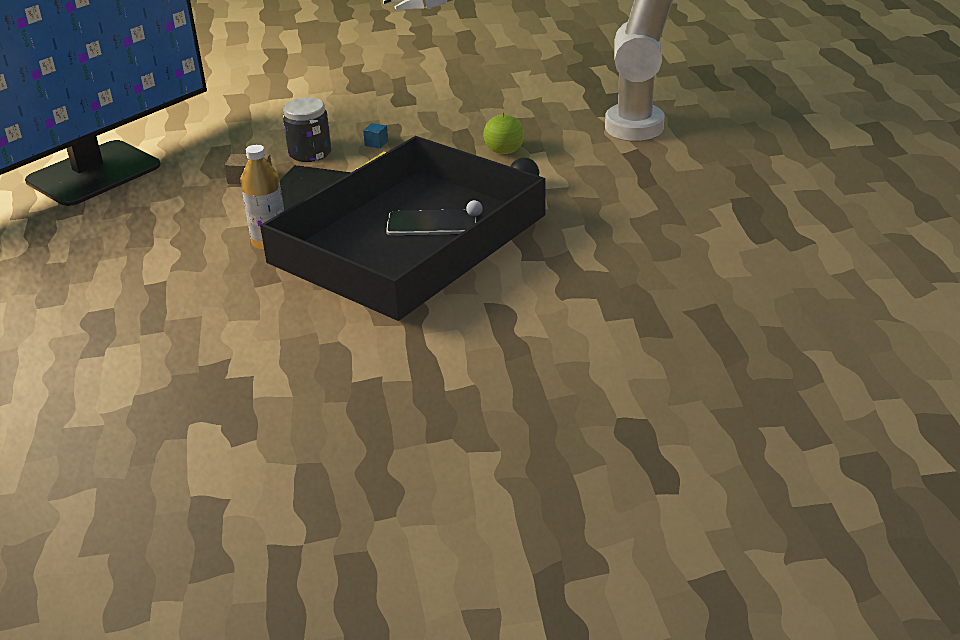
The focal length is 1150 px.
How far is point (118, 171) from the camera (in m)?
2.232
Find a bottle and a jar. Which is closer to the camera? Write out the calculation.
Bottle: at (260, 192), depth ~ 192.9 cm
Jar: at (306, 129), depth ~ 221.0 cm
Compare the depths: 192.9 < 221.0
Closer: bottle
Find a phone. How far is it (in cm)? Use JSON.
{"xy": [429, 222], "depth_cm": 202.6}
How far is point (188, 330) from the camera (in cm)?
180.2
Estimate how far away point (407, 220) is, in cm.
203.4
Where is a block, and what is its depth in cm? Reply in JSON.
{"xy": [375, 135], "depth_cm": 227.9}
